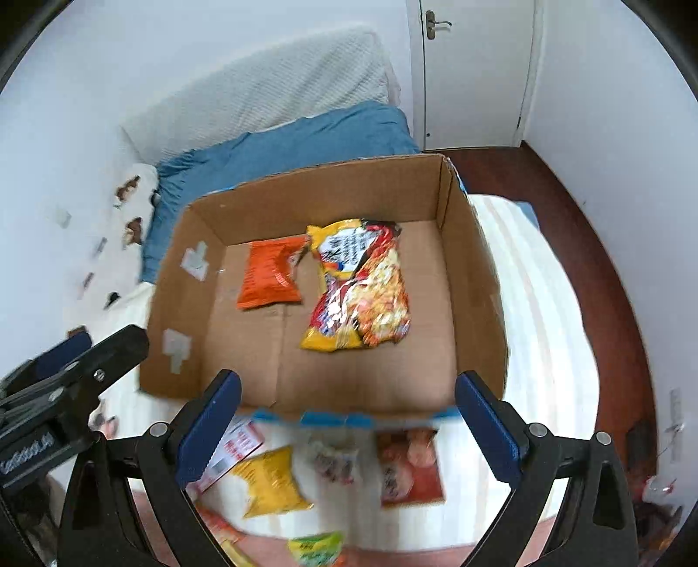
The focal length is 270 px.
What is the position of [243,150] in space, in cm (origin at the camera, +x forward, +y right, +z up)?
(115.2, -52.5, 73.5)

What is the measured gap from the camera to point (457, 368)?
262mm

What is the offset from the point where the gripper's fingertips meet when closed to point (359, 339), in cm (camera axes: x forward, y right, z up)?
(15.2, 1.2, -1.1)

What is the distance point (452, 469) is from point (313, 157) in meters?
1.165

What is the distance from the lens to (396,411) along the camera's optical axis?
0.851 ft

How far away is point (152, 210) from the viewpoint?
1.058 metres

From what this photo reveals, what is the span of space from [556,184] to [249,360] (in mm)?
2142

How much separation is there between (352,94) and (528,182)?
128.9 cm

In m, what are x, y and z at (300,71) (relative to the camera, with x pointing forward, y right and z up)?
(1.016, -0.241, 1.151)

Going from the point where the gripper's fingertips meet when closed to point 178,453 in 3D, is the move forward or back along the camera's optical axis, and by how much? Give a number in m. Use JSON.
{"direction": "back", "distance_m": 0.072}

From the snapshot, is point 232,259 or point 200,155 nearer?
point 232,259

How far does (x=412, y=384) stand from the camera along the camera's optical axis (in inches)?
10.54

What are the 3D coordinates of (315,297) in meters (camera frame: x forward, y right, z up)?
(0.330, -0.039, -0.003)

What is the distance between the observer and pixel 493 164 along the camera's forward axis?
1.553m

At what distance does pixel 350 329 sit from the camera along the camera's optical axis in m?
0.282

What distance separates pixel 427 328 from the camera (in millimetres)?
288

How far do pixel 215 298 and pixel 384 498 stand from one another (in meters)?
0.347

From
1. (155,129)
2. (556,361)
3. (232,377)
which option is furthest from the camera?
(155,129)

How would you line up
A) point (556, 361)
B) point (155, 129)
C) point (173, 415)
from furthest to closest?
point (155, 129)
point (173, 415)
point (556, 361)

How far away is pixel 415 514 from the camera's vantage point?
208mm

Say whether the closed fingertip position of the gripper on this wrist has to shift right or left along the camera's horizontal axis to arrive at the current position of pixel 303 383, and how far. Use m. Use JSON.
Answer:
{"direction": "left", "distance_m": 0.050}

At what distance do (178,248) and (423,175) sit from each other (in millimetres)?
323

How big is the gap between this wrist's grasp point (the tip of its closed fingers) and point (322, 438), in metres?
0.186

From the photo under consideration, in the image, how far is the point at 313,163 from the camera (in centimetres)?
103.5

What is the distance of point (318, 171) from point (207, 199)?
16.0 centimetres

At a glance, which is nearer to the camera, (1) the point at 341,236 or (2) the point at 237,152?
(1) the point at 341,236

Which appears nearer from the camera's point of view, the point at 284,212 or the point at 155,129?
the point at 284,212
